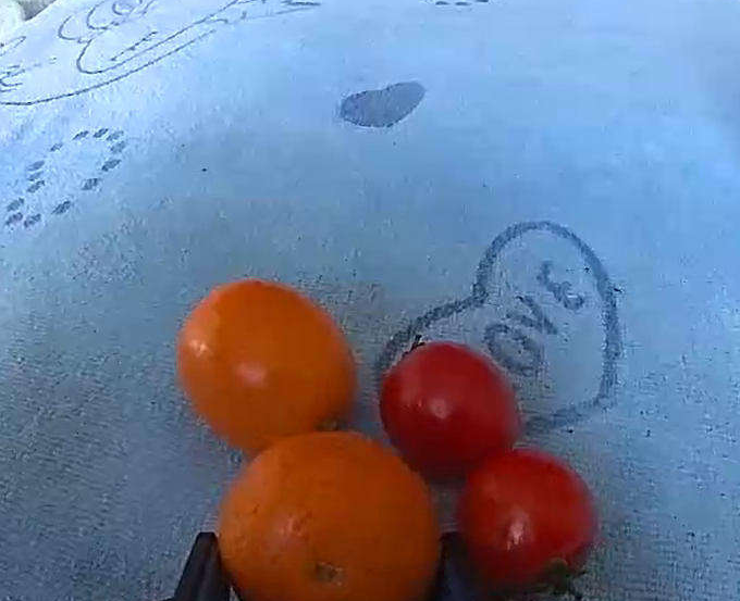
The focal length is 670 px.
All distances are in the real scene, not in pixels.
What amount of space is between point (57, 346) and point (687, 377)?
17.3 cm

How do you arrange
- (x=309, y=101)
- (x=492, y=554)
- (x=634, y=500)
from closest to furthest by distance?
(x=492, y=554) < (x=634, y=500) < (x=309, y=101)

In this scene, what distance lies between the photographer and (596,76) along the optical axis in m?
0.271

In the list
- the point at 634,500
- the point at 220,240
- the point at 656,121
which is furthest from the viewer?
the point at 656,121

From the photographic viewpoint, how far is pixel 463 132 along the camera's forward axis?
24.1cm

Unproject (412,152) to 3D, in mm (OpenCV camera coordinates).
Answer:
(15, -53, 233)

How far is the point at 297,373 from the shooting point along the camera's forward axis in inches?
5.27

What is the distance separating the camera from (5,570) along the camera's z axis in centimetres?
13.1

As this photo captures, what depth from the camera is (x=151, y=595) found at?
127mm

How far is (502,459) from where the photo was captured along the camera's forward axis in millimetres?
124

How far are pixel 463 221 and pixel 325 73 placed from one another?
121 millimetres

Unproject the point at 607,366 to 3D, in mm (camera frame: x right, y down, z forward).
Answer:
(60, 15, 160)

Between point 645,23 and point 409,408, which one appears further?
point 645,23

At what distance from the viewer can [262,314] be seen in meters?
0.139

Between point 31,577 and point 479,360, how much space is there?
0.113 m

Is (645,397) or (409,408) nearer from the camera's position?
(409,408)

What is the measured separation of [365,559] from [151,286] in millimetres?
125

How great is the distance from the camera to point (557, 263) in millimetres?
187

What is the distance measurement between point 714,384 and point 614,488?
4.3 cm

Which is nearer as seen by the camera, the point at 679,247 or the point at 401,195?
the point at 679,247

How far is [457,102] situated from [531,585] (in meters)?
0.196

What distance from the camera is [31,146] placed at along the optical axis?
278 millimetres

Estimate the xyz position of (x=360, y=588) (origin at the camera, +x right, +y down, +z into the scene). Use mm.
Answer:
(-1, 44, 97)
